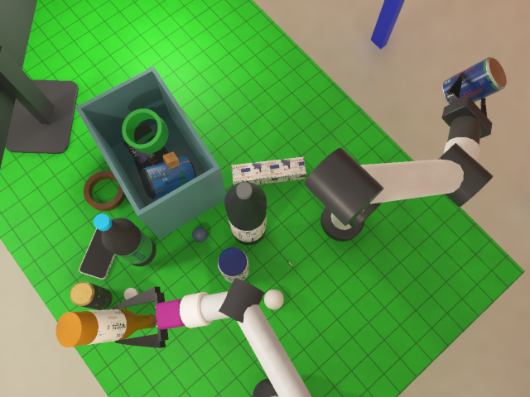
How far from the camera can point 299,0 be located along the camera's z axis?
2.29 meters

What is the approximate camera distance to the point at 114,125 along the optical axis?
1170 millimetres

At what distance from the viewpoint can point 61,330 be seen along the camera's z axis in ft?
2.68

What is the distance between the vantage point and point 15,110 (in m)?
1.27

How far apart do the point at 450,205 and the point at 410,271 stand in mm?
211

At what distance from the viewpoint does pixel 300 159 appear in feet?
3.94

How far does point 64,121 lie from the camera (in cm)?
126.4

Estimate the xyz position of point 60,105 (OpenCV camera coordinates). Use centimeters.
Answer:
(-56.2, -25.6, 127.8)

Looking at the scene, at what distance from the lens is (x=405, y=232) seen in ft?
3.89

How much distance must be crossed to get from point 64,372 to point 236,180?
3.775 feet

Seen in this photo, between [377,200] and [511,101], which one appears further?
[511,101]

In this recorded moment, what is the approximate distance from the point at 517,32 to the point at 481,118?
1.66 m

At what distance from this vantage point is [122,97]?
3.585 feet

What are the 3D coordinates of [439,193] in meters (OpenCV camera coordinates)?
(0.307, -0.009, 0.818)

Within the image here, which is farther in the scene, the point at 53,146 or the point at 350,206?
the point at 53,146

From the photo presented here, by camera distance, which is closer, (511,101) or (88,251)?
(88,251)

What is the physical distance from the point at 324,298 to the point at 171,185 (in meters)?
0.46

